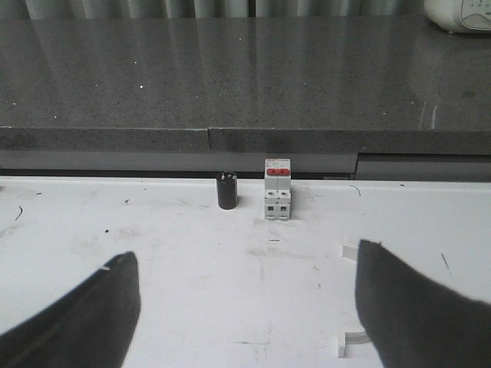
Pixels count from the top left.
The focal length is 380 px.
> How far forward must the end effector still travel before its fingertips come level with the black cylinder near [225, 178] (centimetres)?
That'd be 40 centimetres.
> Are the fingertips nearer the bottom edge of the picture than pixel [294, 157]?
Yes.
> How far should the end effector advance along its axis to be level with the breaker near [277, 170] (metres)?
Approx. 0.38 metres.
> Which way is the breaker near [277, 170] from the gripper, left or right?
Right, I think.
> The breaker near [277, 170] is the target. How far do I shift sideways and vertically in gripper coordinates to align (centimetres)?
The sideways and vertical offset from the gripper's axis to the breaker near [277, 170] is 4 centimetres to the right and 10 centimetres down.
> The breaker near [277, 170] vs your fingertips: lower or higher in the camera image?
The breaker near [277, 170] is higher in the camera image.
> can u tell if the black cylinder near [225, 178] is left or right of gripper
Easy: left.
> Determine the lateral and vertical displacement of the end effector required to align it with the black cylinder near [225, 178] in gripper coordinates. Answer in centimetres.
Go 3 centimetres to the left and 12 centimetres down.
